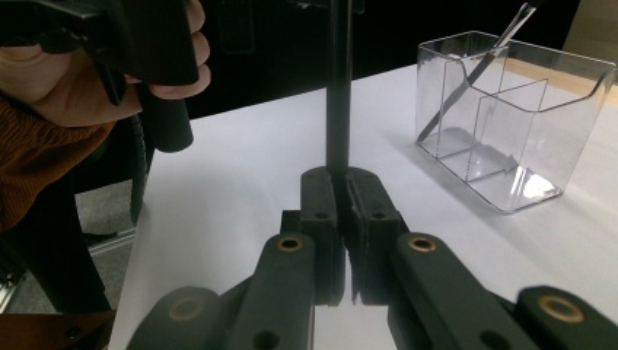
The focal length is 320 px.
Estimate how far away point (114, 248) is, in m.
1.30
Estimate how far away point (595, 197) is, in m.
0.24
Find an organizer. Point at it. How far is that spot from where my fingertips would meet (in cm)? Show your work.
Where the fingertips would meet: at (333, 199), depth ≈ 11.2 cm
Organizer: at (491, 82), depth ≈ 27.3 cm
Forward = object depth - fingertip depth = 27.3 - 11.2 = 16.1 cm
Right of the fingertips ≈ 15.1 cm
Down from the fingertips ≈ -8.9 cm
Distance = sqrt(forward^2 + right^2 + down^2) = sqrt(16.1^2 + 15.1^2 + (-8.9)^2) = 23.8 cm
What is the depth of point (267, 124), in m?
0.42
